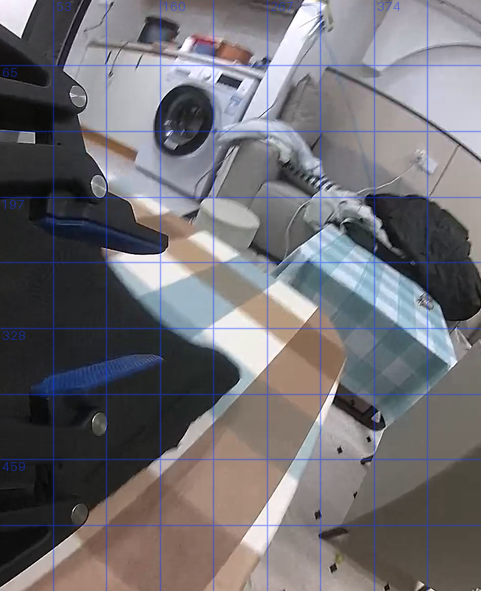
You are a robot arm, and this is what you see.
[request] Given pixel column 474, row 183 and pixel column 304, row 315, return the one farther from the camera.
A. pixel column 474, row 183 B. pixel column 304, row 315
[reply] A
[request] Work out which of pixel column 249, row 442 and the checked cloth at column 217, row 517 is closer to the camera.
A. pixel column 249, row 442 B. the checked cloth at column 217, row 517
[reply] B
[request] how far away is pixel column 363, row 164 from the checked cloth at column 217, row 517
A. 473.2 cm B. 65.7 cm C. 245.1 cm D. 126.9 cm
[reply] C
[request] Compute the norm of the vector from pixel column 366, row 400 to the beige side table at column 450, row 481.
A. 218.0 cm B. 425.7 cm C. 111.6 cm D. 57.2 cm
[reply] D
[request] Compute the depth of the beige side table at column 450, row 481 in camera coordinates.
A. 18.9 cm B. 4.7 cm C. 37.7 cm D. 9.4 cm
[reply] C
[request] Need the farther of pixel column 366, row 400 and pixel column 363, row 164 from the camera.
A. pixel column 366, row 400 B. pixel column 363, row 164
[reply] B
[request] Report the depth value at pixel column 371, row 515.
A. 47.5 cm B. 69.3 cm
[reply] A
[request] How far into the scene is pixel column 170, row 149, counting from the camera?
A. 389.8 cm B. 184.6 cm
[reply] B
